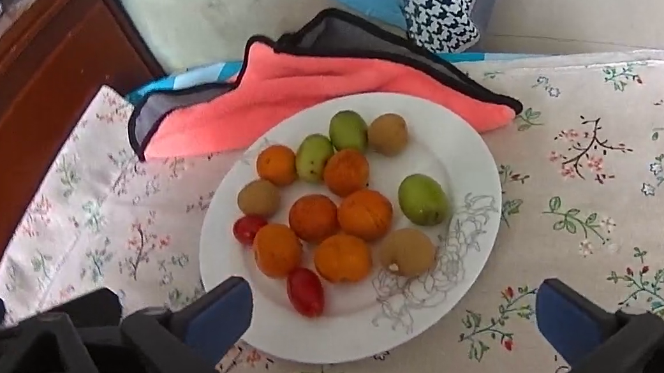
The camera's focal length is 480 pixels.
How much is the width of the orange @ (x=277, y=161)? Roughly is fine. around 1 in
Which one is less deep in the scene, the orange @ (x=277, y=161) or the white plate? the white plate
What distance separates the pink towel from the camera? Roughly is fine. around 15 in
